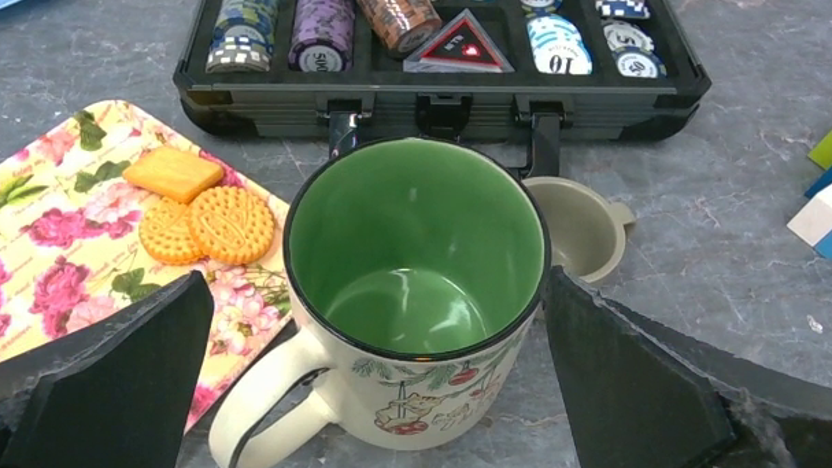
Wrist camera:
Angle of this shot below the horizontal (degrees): 55°
